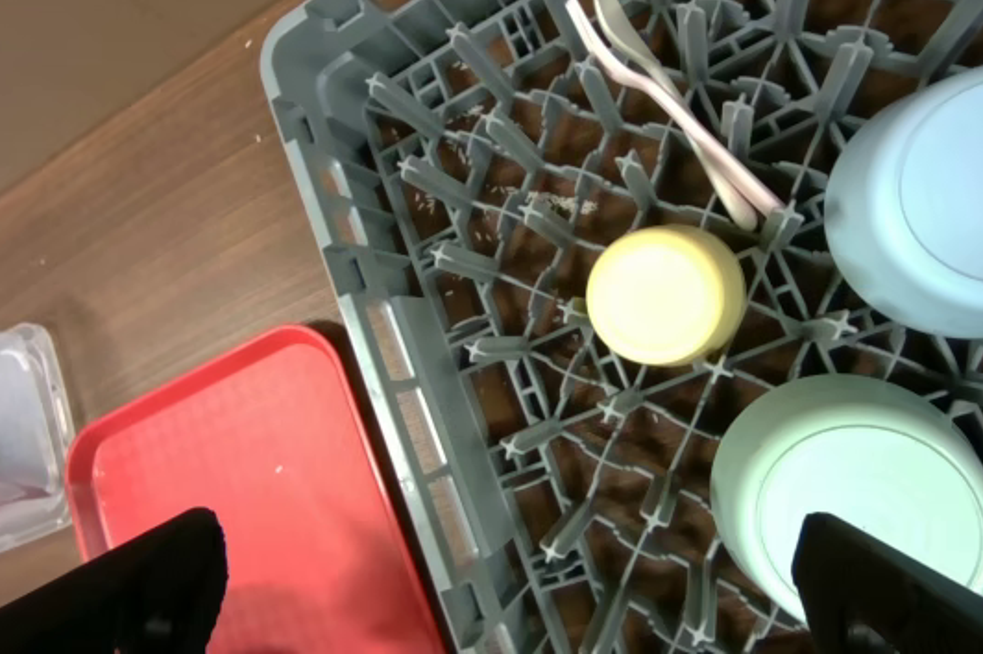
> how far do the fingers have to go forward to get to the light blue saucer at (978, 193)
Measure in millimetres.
162 millimetres
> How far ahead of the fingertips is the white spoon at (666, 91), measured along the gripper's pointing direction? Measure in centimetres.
24.5 centimetres
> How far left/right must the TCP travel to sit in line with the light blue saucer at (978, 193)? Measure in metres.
Right: 0.182 metres
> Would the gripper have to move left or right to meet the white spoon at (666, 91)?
Right
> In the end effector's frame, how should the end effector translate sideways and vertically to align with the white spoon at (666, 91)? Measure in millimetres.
Right: 76 millimetres, up: 51 millimetres
